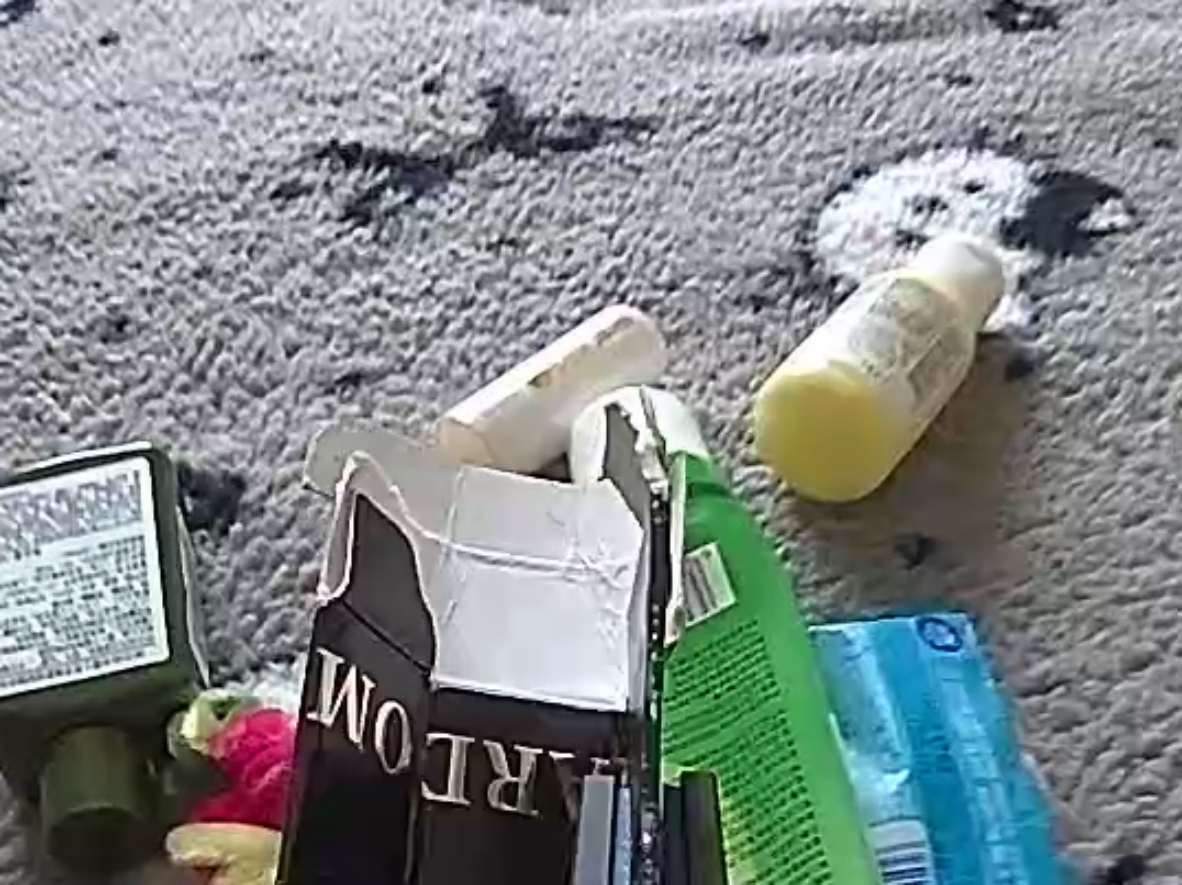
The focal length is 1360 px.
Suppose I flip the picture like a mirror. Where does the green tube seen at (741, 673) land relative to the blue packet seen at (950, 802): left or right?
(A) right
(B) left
A
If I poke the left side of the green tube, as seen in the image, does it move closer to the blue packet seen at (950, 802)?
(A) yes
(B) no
A
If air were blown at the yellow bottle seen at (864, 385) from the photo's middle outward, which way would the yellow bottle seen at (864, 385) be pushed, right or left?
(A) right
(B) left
A
